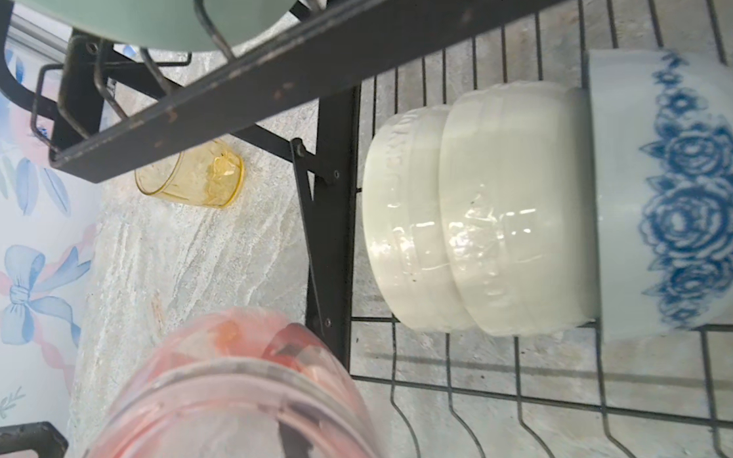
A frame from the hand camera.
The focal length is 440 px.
[request] What's the spatial distance between the spot at pixel (96, 266) and the stacked bowls at (489, 225)?
[reply] ~589mm
[request] How far away does the stacked bowls at (489, 225) sit from the point where this was shot?
[reply] ~195mm
[request] whats closer to the camera the spot at pixel (389, 441) or the spot at pixel (422, 167)
[reply] The spot at pixel (422, 167)
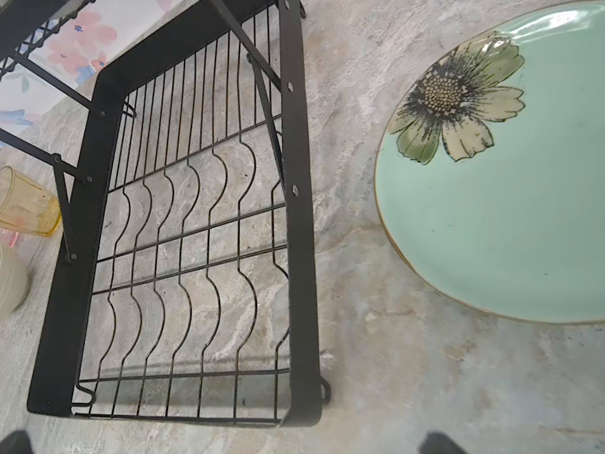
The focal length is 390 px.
[request] What's the spatial distance between the spot at pixel (439, 174) and the spot at pixel (475, 77)?
[reply] ~73mm
[request] How far away does the spot at pixel (485, 129) sit from the point where this was shot?
[reply] ~307mm
[request] whats closer to the camera the spot at pixel (439, 174) or the spot at pixel (491, 377)
[reply] The spot at pixel (491, 377)
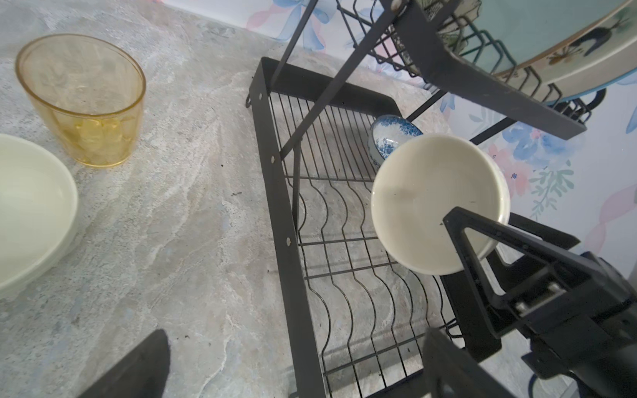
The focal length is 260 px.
[request] What's the spatial distance between the dish rack at (281, 205) and the spot at pixel (267, 315)?
[reply] ~114mm
[request] How far away does the dish rack at (281, 205) sit from the point where this was shot?
[reply] ~282mm
[request] whats closer to the camera the spot at pixel (501, 68) or the spot at pixel (294, 145)
[reply] The spot at pixel (501, 68)
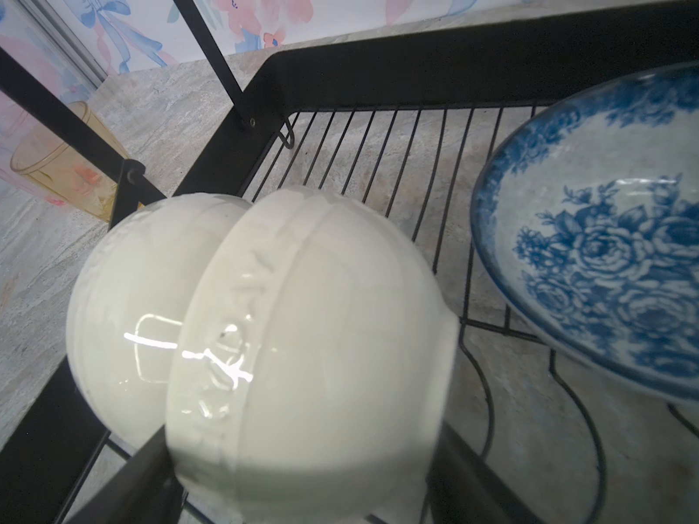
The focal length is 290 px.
[request] What's the spatial distance between the spot at pixel (493, 494) and the blue-patterned white bowl at (616, 280)?
[reply] ~116mm
[request] How far away does the spot at pixel (3, 474) sit from the point where this was shot?
[reply] ~112mm
[request] whats closer to the camera the spot at pixel (629, 325) or the spot at pixel (272, 124)
[reply] The spot at pixel (629, 325)
